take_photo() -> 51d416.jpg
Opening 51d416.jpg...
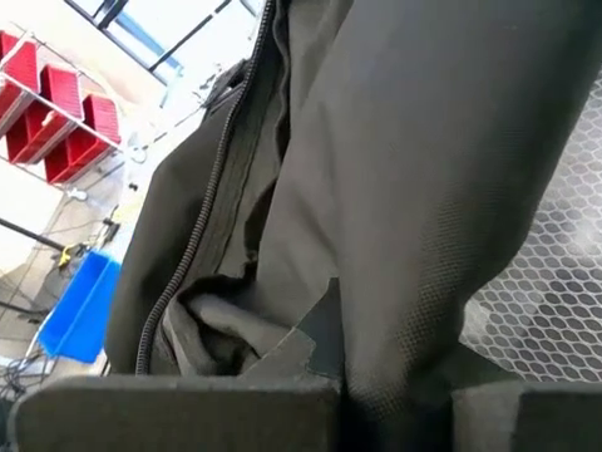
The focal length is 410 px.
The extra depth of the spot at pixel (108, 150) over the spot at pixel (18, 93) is 1.5 ft.
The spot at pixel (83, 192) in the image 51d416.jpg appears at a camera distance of 12.8 ft.
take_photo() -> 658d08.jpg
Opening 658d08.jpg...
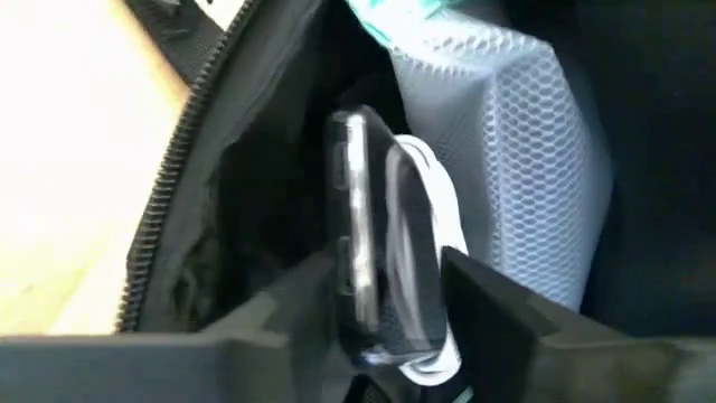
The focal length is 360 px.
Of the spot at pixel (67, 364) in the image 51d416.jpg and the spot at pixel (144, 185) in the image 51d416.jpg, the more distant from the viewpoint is the spot at pixel (144, 185) in the image 51d416.jpg.
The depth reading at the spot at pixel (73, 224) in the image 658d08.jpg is 0.3 ft.
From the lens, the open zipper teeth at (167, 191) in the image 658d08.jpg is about 0.3 ft away.
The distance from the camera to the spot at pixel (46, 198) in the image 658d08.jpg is 0.3 ft.
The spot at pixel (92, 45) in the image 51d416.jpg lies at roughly 11.0 ft from the camera.
